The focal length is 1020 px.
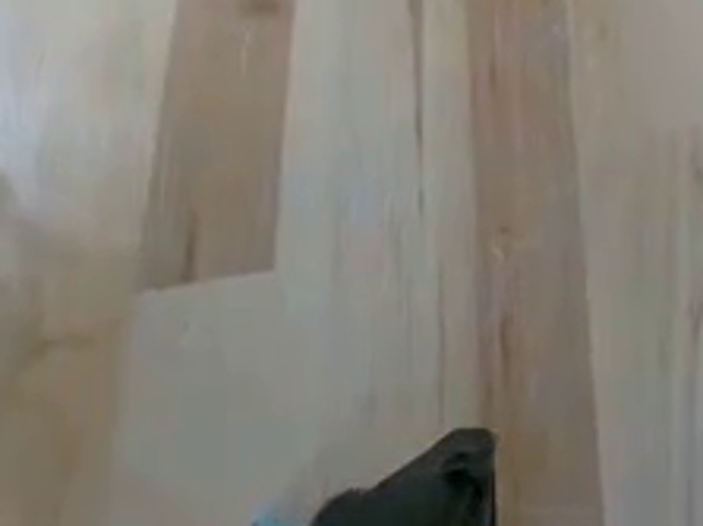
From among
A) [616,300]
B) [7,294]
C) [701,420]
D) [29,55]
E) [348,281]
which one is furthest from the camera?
[29,55]

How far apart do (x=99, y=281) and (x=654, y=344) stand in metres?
0.166

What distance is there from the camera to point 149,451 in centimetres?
28.3

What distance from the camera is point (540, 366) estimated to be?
24.5cm

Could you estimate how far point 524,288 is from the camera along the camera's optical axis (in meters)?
0.256

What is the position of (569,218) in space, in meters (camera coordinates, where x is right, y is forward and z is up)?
(0.056, 0.260, 0.011)

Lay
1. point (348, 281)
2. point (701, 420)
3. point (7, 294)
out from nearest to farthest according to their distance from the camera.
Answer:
point (701, 420) < point (348, 281) < point (7, 294)

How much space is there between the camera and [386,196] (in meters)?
0.289

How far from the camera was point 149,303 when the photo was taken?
307mm

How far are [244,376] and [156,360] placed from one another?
0.094 ft

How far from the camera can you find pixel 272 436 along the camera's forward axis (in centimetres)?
26.9

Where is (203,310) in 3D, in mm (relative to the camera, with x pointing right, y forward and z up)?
(-39, 297, -13)

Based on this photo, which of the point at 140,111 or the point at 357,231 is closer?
the point at 357,231

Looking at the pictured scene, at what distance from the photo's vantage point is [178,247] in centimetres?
31.2

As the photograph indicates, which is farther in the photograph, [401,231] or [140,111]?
[140,111]

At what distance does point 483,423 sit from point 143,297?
0.372 ft

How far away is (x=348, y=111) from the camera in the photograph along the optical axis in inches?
12.15

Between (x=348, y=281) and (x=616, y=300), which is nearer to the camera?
(x=616, y=300)

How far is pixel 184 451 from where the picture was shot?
0.278m

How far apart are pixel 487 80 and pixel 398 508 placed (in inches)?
8.82

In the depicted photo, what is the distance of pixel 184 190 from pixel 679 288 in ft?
0.504

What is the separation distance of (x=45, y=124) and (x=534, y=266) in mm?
181

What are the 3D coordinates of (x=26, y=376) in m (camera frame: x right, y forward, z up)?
(-0.088, 0.313, -0.032)
